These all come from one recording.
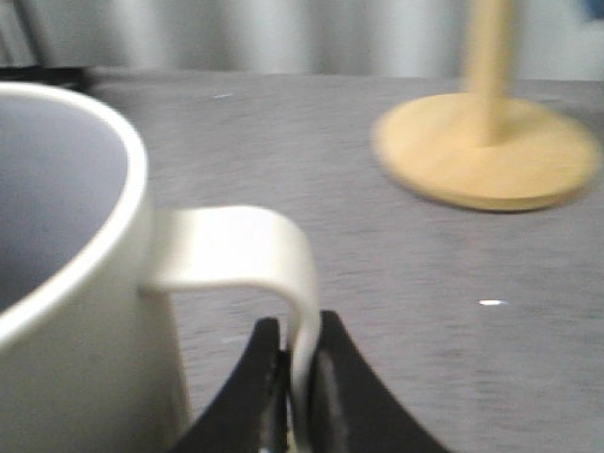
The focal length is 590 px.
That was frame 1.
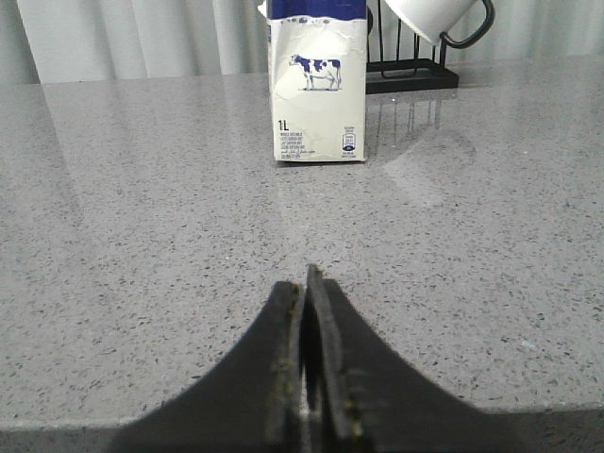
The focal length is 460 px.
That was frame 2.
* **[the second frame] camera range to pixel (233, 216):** 32 centimetres
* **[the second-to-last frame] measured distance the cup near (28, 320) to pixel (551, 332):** 24 centimetres
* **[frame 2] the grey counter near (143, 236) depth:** 30 centimetres
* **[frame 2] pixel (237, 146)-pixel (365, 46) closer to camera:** Pixel (365, 46)
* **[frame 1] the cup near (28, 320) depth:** 6 centimetres
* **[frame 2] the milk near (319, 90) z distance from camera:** 35 centimetres
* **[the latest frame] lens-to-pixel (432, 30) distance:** 54 centimetres
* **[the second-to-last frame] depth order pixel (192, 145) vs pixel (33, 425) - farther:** Pixel (192, 145)
